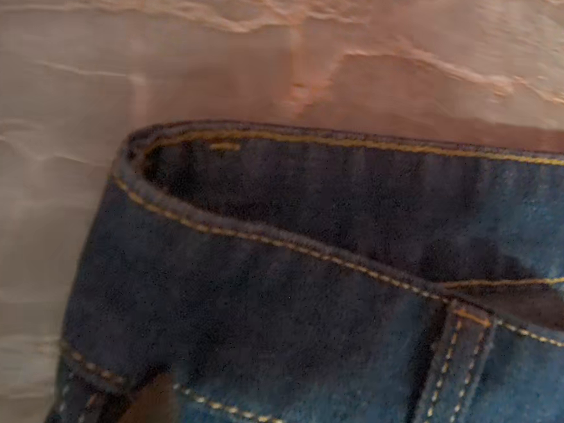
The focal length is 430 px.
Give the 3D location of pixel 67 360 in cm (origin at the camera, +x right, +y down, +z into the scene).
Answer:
(-4.2, 2.7, 10.7)

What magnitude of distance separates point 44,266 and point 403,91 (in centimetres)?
9.6

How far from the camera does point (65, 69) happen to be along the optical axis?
0.362 ft

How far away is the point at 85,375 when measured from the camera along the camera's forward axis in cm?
10.5

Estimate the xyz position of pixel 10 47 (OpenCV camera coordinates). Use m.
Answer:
(-0.058, -0.035, 0.109)

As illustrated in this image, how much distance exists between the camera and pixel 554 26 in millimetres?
128

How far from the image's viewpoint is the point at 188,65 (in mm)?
113

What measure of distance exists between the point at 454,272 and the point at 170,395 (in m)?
0.077

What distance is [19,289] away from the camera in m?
0.112

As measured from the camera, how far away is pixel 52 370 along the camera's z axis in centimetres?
11.4

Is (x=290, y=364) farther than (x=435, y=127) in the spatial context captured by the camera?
No

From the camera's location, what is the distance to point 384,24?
0.392 feet

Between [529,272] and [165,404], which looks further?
[529,272]

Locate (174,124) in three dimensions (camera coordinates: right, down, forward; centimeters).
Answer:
(-2.5, -2.1, 11.4)

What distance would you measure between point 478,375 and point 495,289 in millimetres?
30

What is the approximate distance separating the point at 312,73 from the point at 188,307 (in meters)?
0.062

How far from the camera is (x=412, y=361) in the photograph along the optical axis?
0.345 ft

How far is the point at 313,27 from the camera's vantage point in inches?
4.60

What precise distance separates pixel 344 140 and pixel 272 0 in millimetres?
40

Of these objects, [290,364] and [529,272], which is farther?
[529,272]
